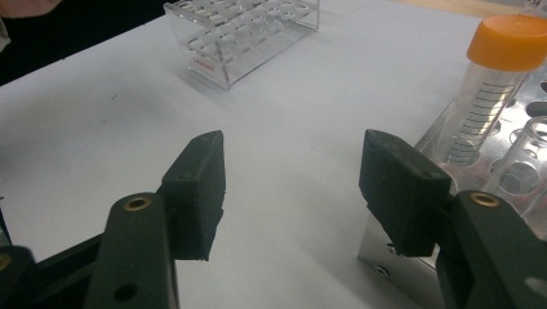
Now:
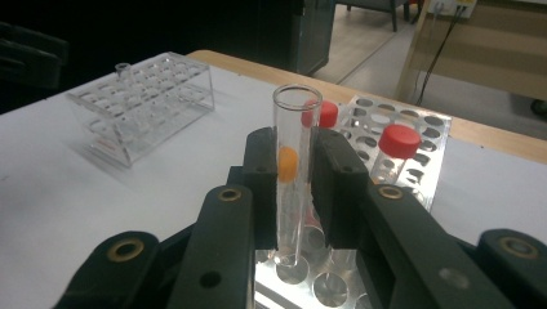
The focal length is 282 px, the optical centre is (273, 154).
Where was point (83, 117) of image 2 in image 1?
[181, 33]
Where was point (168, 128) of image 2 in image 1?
[267, 49]
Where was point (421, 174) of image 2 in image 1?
out of view
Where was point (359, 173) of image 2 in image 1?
on the gripper
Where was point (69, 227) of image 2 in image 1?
[172, 147]
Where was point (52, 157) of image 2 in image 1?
[153, 79]
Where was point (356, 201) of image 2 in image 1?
on the gripper
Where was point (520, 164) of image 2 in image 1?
out of view
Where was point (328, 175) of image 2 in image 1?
on the gripper
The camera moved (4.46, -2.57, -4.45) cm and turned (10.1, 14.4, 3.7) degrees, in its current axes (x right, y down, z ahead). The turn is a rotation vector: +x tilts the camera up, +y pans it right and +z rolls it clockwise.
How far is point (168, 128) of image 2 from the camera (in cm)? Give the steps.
In image 1: (267, 49)
Lens distortion: small
Corrected for the turn = (267, 49) rotated by (-10.1, -14.4, -3.7) degrees = (191, 103)
Parallax in y = 103 - 128 = -25 px
Pixels from centre = 103 - 154 = -51 px
Depth = (focal length × move down - pixels from centre × move ahead) / parallax = (282 × (-2.57) - (-51) × (-4.45)) / (-25) = (-724.74 - 226.95) / (-25) = -951.69 / (-25) = 38.1 cm
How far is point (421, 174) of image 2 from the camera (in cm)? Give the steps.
In image 1: out of view, so can't triangulate
Estimated depth ≈ 22.0 cm
